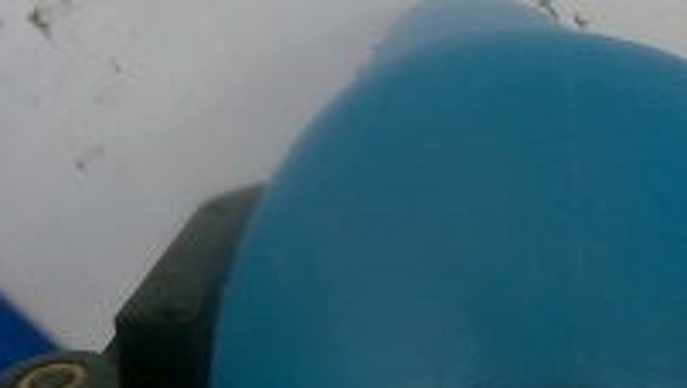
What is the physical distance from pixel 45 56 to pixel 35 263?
6.3 centimetres

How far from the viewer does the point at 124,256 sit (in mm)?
227

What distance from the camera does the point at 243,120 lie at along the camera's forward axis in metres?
0.212

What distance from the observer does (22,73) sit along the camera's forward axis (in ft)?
0.709

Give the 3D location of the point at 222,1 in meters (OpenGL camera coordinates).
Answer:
(-0.032, 0.052, -0.204)

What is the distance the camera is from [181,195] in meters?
0.220

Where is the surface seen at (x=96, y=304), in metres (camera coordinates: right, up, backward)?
(-0.075, -0.034, -0.232)

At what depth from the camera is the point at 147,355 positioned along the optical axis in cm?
7.8

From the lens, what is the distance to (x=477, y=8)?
0.637 ft

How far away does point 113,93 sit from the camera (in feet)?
0.703

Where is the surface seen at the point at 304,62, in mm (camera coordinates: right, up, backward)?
(-10, 36, -206)

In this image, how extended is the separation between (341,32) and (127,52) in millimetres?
60

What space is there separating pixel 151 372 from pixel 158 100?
0.146m

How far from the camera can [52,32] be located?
0.212 metres

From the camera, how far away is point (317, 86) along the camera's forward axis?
208 millimetres

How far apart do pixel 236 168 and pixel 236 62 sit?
0.099 feet
